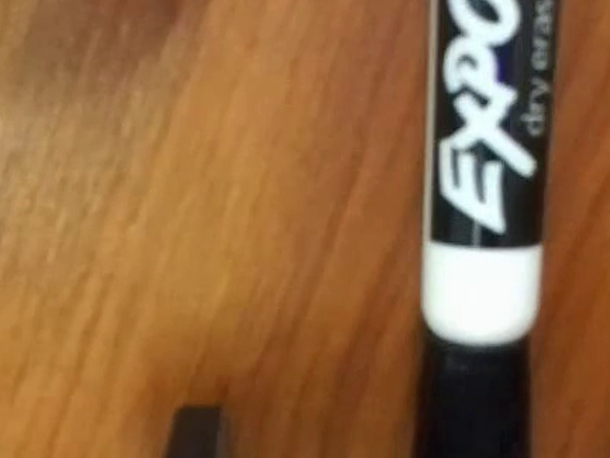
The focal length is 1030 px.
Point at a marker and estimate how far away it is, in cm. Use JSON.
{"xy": [493, 95], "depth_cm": 13.7}
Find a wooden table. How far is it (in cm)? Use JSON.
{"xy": [104, 221], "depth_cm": 15.5}
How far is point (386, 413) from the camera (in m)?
0.164
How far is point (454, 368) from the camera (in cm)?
15.0
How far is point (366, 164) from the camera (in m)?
0.153
